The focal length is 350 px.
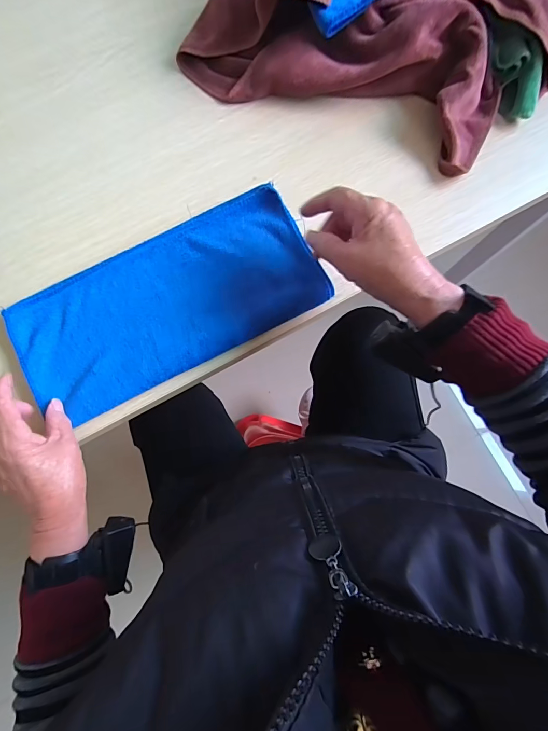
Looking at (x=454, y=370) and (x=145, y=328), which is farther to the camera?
(x=145, y=328)

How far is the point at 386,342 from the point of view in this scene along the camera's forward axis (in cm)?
33.5

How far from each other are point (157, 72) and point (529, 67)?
0.427 metres

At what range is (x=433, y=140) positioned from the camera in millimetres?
458

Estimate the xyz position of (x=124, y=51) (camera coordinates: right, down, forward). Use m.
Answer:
(-0.194, -0.395, 0.478)

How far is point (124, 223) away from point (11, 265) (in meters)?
0.138

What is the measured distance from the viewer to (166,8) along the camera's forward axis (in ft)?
1.637

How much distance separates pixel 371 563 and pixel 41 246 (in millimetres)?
458

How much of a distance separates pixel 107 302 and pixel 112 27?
384 millimetres

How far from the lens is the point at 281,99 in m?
0.464

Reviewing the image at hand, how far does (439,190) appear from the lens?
448 millimetres

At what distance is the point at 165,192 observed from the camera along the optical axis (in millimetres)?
424

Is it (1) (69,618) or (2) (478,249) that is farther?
(2) (478,249)

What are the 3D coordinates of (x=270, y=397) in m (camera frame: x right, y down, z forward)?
(-0.016, 0.114, 1.176)

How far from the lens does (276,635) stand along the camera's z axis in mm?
143

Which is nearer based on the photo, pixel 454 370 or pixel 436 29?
pixel 454 370

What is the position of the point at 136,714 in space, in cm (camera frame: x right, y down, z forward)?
(-5.8, 14.7, 13.1)

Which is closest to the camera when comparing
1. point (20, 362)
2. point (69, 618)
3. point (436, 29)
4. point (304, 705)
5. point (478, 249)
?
point (304, 705)

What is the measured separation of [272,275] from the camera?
0.394 meters

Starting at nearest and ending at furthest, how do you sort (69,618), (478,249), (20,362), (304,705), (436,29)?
(304,705), (69,618), (20,362), (436,29), (478,249)

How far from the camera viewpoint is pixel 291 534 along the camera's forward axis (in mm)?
193

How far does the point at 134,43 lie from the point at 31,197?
0.246 metres

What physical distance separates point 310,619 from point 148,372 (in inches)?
10.98
